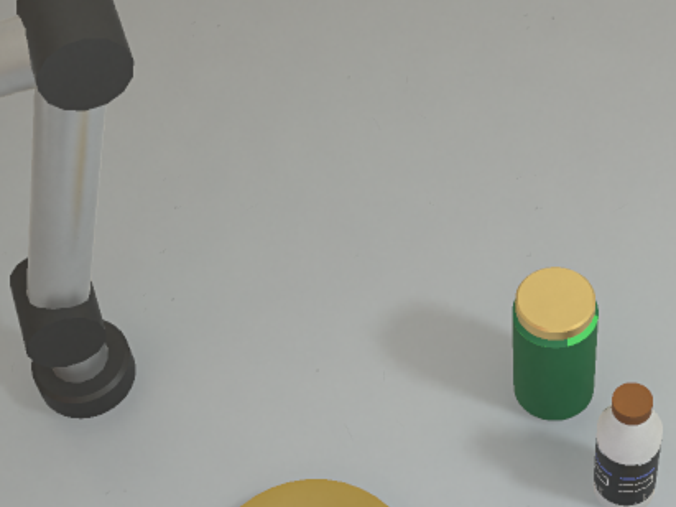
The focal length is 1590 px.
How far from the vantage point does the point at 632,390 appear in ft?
3.986

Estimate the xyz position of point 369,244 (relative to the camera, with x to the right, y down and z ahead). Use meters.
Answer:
(0.029, -0.008, 1.495)

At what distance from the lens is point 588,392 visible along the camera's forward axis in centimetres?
134.8

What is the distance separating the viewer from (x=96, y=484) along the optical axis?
4.515 ft

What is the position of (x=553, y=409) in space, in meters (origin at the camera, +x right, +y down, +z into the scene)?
(0.180, 0.130, 1.346)

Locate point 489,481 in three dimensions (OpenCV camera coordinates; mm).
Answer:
(127, 191, 1342)

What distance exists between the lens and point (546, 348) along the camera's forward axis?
126.9 centimetres

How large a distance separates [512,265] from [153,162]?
0.375 meters

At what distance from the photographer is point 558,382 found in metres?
1.310

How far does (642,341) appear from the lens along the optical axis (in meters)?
1.405

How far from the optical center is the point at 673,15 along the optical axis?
1.618 m

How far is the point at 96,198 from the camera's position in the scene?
1.230 metres

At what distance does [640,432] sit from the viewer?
1220mm
